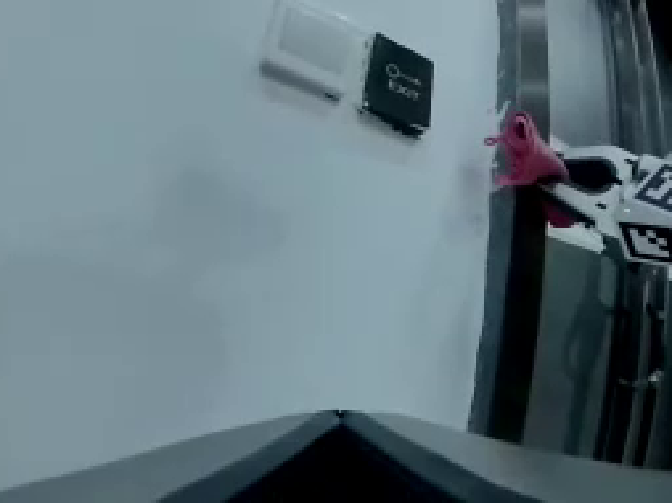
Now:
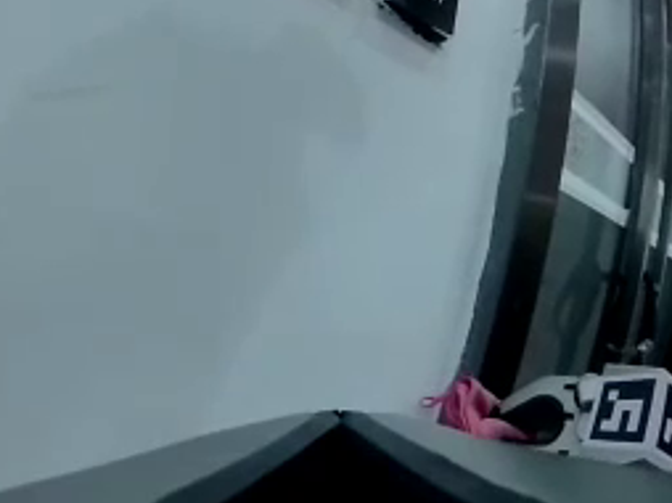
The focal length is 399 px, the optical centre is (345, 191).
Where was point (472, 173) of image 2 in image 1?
[459, 249]
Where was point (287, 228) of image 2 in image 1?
[293, 329]
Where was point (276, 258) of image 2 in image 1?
[286, 357]
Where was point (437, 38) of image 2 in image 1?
[415, 132]
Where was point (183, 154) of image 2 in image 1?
[194, 276]
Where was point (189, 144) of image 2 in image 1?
[198, 266]
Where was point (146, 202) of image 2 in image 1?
[166, 323]
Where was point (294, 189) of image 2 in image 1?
[296, 293]
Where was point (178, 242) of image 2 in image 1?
[197, 354]
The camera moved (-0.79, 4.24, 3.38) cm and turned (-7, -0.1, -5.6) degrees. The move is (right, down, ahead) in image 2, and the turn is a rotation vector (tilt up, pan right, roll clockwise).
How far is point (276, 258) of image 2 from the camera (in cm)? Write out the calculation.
In image 1: (286, 357)
Lens distortion: too large to triangulate
Estimated depth ≈ 29.5 cm
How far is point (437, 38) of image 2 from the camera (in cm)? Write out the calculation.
In image 1: (415, 132)
Lens distortion: too large to triangulate
Estimated depth ≈ 36.7 cm
